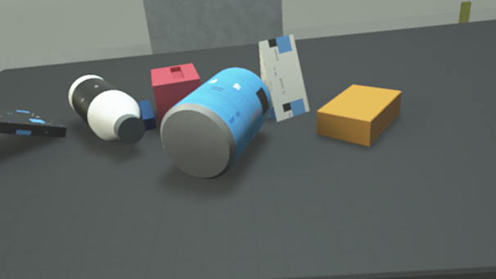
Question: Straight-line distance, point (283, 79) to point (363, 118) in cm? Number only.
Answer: 11

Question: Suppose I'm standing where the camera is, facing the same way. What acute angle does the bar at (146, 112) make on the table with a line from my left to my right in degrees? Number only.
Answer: 70

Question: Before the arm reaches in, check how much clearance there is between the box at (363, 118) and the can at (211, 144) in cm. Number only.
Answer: 5

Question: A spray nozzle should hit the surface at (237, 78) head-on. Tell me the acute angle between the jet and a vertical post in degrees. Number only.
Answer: 19

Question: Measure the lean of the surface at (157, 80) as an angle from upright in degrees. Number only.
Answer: 90

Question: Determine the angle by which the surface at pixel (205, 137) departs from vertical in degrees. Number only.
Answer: 0

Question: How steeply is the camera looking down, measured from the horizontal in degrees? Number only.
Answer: 27

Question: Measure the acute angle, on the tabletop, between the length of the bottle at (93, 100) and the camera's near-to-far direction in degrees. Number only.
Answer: 35

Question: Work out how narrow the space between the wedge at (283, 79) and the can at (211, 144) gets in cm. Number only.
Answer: 3

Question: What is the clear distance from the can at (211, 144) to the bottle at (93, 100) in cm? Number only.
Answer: 5

